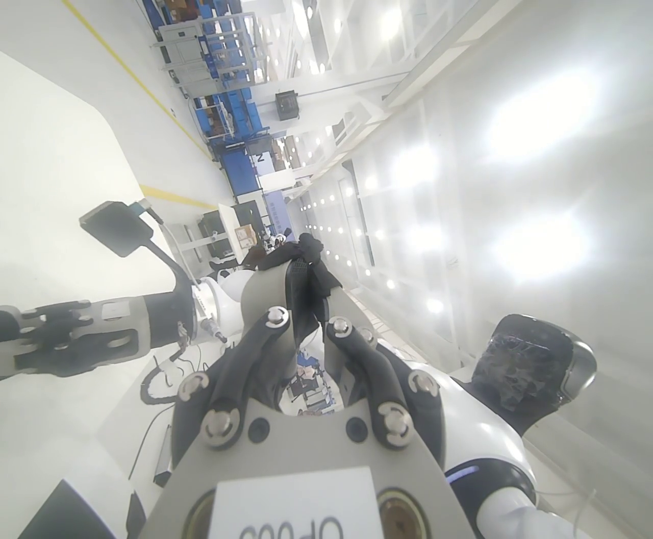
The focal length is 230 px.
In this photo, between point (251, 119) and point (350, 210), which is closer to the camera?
point (251, 119)

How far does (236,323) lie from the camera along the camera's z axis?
0.27 metres

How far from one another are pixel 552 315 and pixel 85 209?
499.2 cm

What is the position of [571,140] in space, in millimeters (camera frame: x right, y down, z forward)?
(3145, -1556, 2771)

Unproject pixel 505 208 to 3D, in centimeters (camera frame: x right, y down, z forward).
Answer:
(300.6, -93.0, 357.0)

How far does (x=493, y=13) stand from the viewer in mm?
3130

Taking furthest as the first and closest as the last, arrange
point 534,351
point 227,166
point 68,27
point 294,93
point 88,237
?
point 227,166, point 294,93, point 68,27, point 534,351, point 88,237

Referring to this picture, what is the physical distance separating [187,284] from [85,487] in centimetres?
79.0

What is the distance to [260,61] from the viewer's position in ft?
16.42

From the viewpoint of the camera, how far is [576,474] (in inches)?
139.86

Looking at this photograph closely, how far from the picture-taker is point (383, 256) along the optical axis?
6.50 meters

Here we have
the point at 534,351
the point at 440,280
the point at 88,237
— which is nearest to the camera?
the point at 88,237

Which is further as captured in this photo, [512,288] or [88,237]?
[512,288]

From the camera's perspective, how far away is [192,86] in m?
4.64

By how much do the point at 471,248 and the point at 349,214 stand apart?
13.084 feet

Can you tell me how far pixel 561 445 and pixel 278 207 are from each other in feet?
25.49

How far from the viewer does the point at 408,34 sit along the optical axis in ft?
14.20

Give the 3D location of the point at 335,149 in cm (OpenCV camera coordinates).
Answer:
(65.9, -354.0, 682.1)

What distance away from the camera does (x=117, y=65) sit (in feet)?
7.80

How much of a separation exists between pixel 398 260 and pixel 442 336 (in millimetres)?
2085

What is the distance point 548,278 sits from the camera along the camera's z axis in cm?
329.8

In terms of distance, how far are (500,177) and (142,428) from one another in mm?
5003
